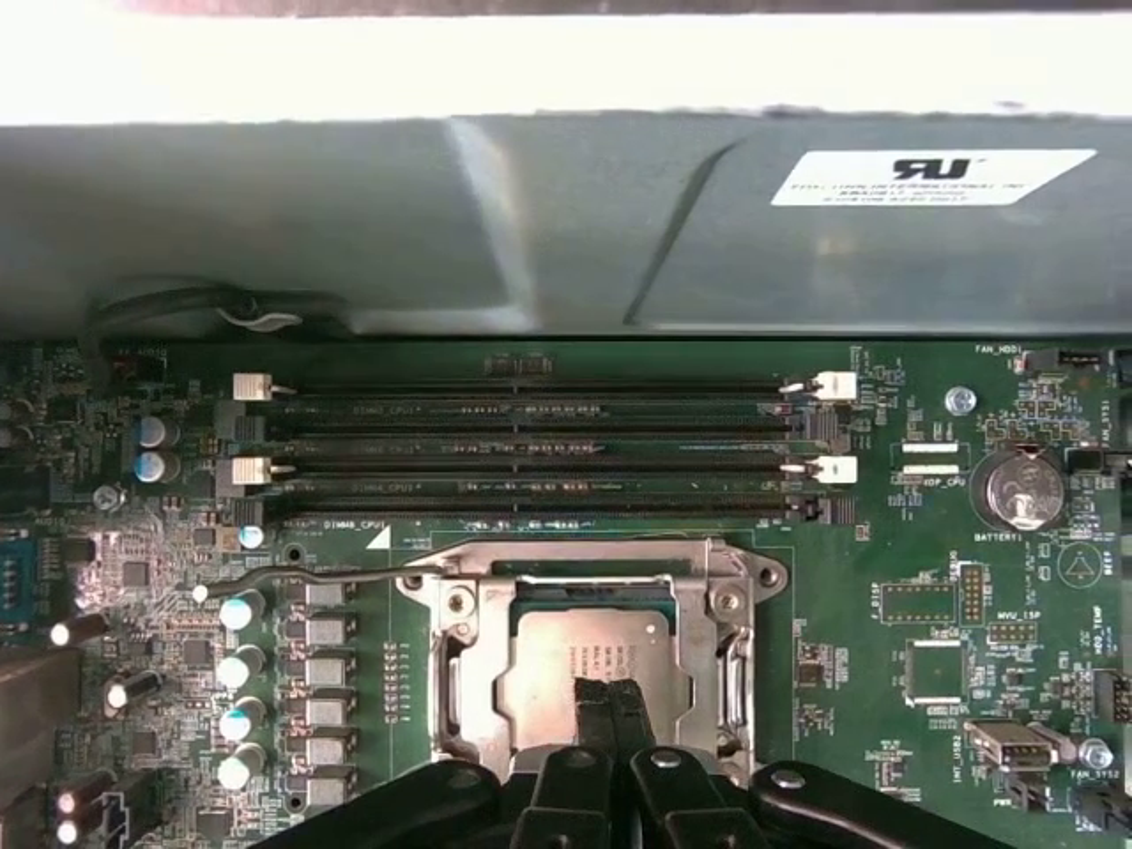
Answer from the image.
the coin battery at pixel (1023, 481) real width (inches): 0.9
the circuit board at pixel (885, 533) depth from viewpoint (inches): 7.3
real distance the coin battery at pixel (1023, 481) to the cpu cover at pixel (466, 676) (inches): 6.0
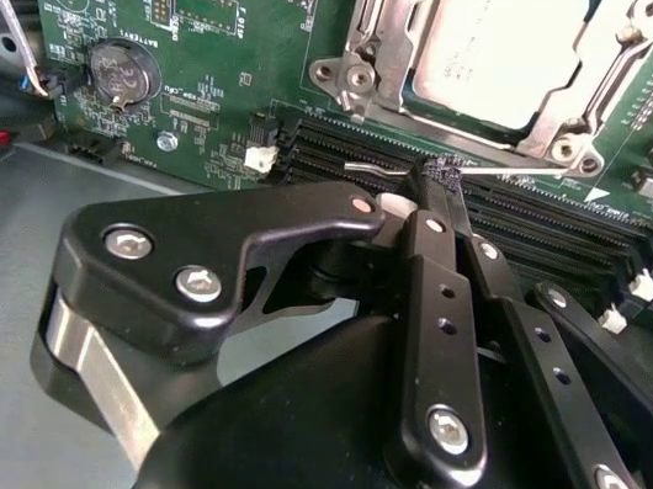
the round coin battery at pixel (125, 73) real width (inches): 0.9
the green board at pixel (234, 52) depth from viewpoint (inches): 6.3
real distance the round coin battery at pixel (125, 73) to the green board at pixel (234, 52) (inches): 1.5
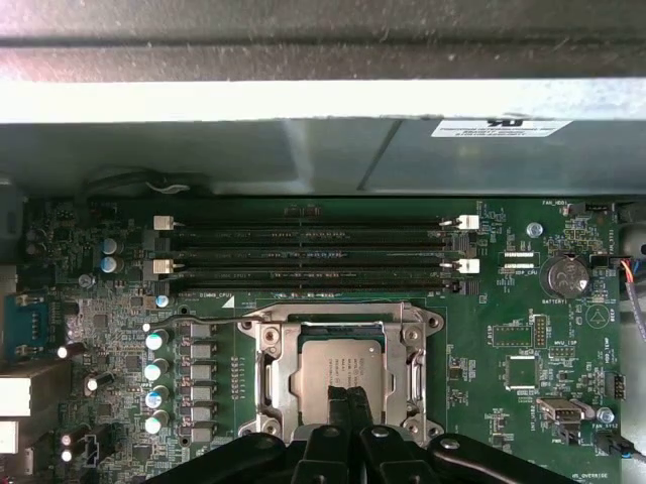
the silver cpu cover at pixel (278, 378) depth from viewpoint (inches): 7.6
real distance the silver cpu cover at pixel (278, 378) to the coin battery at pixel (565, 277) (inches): 5.9
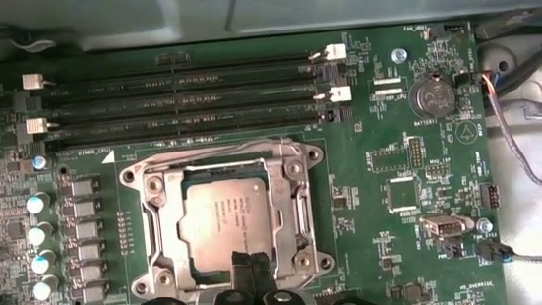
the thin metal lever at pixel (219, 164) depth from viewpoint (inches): 7.5
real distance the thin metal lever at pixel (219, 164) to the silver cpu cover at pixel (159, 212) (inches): 1.5
